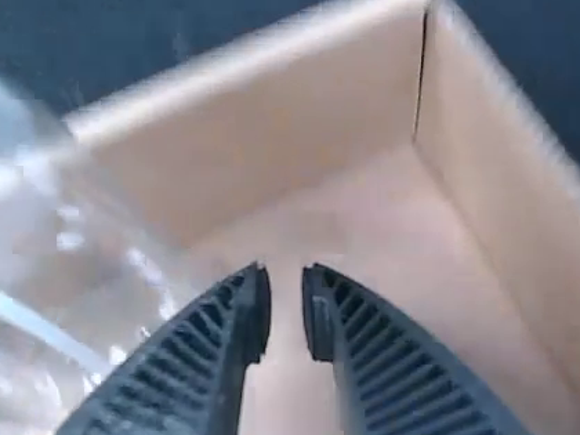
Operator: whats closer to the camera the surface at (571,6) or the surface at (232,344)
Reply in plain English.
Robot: Of the surface at (571,6) and the surface at (232,344), the shallower in depth is the surface at (232,344).
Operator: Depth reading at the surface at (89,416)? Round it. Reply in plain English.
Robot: The z-distance from the camera to the surface at (89,416) is 9 centimetres.
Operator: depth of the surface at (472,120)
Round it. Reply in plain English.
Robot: The z-distance from the camera to the surface at (472,120) is 14 centimetres.
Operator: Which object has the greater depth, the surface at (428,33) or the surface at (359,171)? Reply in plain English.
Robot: Comparing the surface at (428,33) with the surface at (359,171), the object at greater depth is the surface at (359,171).
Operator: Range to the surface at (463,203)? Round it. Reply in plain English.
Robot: The surface at (463,203) appears at a camera distance of 17 centimetres.
